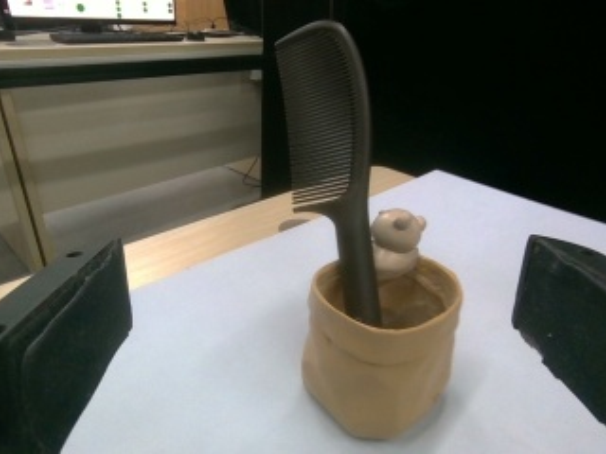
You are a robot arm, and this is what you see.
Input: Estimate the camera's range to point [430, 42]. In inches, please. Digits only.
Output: 33.8
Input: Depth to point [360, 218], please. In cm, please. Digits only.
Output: 21.4
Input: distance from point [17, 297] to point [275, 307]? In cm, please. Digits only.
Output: 24.5
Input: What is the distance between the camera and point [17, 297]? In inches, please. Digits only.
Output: 2.5
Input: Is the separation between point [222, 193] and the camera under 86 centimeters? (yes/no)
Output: no
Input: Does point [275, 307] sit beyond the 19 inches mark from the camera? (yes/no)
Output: no
